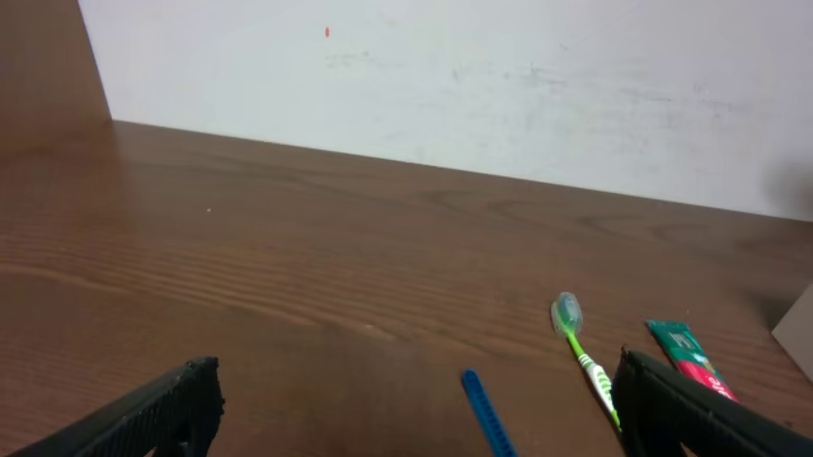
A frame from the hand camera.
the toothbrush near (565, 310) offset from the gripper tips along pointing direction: 21 centimeters
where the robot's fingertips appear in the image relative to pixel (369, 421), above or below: above
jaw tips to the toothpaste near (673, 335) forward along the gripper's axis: 20 centimeters
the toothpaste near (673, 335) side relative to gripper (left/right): right
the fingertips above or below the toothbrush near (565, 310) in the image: below
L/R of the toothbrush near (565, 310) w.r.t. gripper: right
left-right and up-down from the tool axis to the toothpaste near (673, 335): right 22 centimeters, down 16 centimeters
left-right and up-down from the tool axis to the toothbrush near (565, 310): right 13 centimeters, down 14 centimeters
